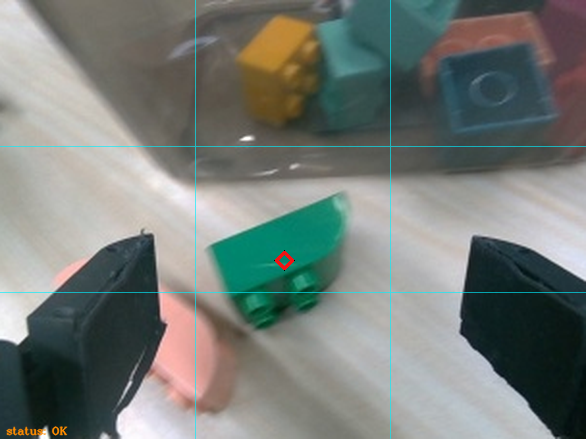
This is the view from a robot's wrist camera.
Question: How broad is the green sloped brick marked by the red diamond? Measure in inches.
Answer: approximately 1.5 inches

